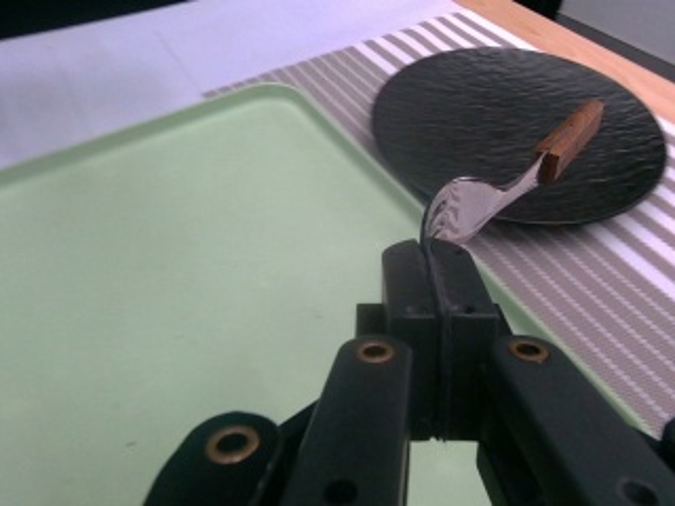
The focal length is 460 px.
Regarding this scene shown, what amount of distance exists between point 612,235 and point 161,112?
1.149 feet

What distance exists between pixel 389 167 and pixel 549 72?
17.1cm

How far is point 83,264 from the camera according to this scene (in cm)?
28.5

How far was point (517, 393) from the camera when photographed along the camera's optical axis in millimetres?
61

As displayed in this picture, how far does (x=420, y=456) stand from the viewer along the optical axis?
20.1 cm

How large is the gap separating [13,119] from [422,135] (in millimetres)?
323

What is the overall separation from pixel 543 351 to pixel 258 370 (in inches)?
7.25

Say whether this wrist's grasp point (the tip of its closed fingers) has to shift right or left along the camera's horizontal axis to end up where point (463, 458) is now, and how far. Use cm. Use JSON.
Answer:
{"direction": "right", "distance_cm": 3.6}

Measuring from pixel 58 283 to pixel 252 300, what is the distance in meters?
0.11

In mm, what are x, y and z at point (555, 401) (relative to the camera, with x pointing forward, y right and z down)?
(58, 29, 20)

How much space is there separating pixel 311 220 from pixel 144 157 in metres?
0.14

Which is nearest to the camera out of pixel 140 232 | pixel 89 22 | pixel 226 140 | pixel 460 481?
pixel 460 481

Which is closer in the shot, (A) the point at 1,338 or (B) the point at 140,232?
(A) the point at 1,338

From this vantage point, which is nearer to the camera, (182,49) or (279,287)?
(279,287)

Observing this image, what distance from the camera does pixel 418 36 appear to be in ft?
1.46

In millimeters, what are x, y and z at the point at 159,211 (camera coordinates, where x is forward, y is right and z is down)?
(309, -115, -27)

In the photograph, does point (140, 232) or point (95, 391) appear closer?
point (95, 391)

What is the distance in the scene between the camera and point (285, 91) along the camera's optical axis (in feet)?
1.24

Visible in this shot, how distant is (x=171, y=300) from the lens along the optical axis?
0.867 feet

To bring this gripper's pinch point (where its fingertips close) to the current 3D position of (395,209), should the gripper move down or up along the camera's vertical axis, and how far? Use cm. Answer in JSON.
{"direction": "up", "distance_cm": 3.4}

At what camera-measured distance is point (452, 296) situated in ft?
0.28

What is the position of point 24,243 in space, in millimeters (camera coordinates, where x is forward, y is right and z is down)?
(299, -191, -6)

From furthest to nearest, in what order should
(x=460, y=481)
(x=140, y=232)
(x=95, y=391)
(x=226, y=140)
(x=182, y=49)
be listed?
(x=182, y=49)
(x=226, y=140)
(x=140, y=232)
(x=95, y=391)
(x=460, y=481)

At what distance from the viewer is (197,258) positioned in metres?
0.28

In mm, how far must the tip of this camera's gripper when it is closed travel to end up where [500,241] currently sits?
184

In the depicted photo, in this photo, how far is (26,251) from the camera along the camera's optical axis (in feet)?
0.97

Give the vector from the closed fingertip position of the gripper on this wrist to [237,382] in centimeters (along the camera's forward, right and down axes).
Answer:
(12.0, -6.8, 5.7)
